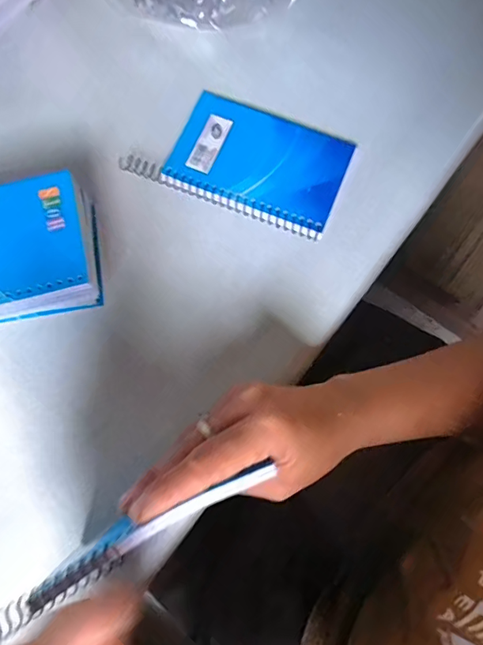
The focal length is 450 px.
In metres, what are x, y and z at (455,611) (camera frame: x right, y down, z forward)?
(0.104, 0.141, 0.222)

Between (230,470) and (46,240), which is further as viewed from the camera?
(46,240)

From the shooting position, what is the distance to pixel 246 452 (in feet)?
0.738

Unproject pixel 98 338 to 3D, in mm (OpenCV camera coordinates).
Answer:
(-101, 11, 321)

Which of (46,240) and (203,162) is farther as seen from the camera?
(203,162)

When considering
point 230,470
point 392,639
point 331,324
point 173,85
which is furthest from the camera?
point 173,85

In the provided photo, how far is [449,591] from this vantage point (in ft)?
0.787

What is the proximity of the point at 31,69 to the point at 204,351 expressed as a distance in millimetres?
278

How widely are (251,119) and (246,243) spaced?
102 millimetres

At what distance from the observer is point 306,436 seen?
0.790ft

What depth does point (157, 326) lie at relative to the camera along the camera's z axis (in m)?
0.323

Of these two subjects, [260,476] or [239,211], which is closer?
[260,476]

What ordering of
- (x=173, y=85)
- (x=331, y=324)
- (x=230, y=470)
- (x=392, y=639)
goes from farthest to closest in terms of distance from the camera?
(x=173, y=85) → (x=331, y=324) → (x=392, y=639) → (x=230, y=470)

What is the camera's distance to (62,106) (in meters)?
0.369

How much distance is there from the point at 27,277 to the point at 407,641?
0.977ft

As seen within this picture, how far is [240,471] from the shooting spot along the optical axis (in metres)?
0.224

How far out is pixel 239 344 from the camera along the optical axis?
32.1 centimetres

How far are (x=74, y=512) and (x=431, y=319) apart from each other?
1.048 metres

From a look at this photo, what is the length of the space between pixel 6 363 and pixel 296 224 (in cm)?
22.9

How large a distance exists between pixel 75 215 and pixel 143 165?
8.5 cm

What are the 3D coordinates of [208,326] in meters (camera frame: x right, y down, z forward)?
(-0.023, 0.003, 0.324)

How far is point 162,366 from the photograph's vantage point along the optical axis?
0.317 meters

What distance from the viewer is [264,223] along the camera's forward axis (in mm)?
337
